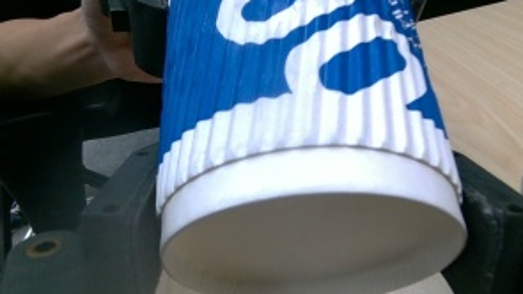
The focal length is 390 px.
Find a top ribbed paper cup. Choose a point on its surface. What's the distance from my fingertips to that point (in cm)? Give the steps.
Where the fingertips would meet: at (288, 167), depth ~ 11.2 cm
Top ribbed paper cup: at (309, 192), depth ~ 5.9 cm
Ahead = object depth - fingertip depth = 5.9 - 11.2 = -5.3 cm
Right of the fingertips ~ -0.1 cm
Down from the fingertips ~ 0.1 cm
Total distance = sqrt(ahead**2 + right**2 + down**2) = sqrt((-5.3)**2 + (-0.1)**2 + 0.1**2) = 5.3 cm
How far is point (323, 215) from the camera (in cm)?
6.5
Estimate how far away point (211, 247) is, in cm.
7.1
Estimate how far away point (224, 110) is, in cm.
6.6
